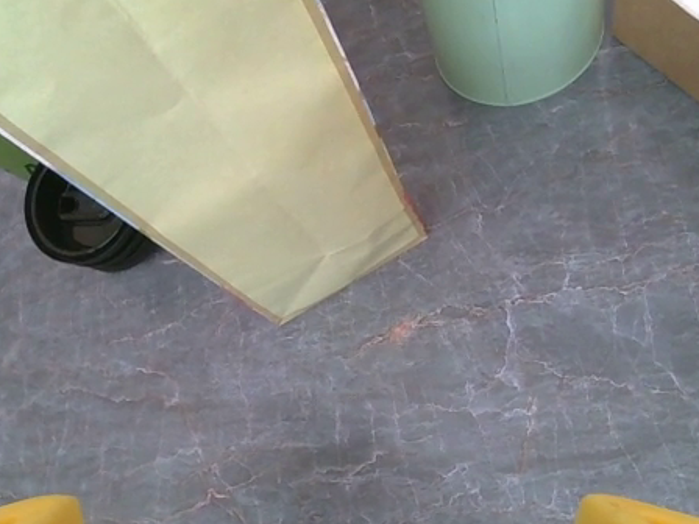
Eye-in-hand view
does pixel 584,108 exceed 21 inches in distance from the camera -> nope
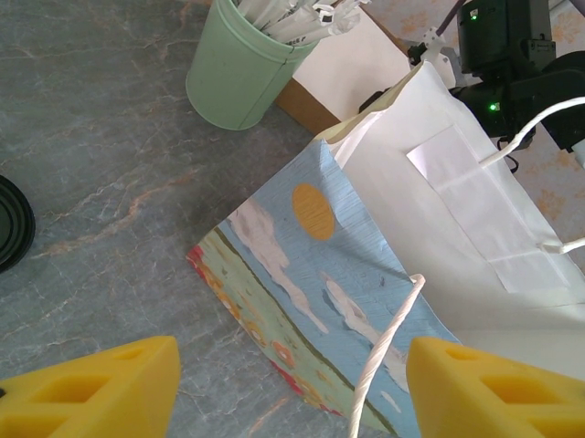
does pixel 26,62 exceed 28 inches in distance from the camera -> nope
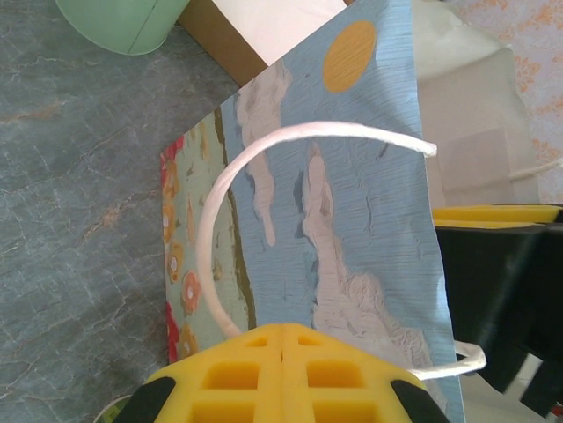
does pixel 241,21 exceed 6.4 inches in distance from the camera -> yep
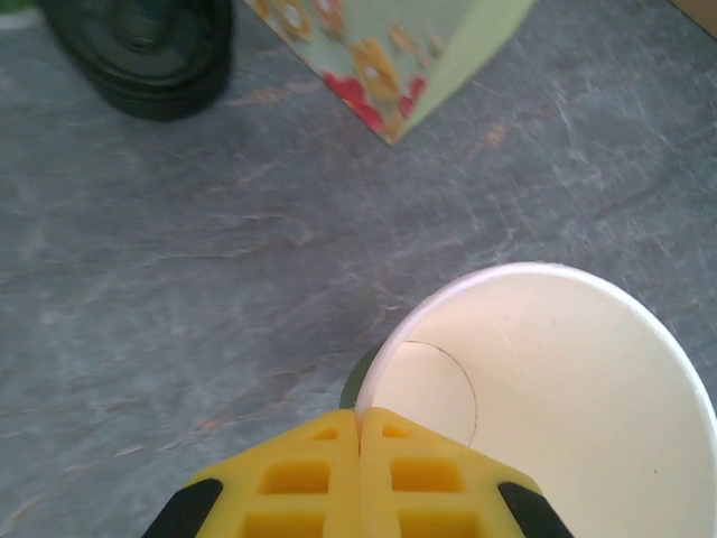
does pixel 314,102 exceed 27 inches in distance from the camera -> nope
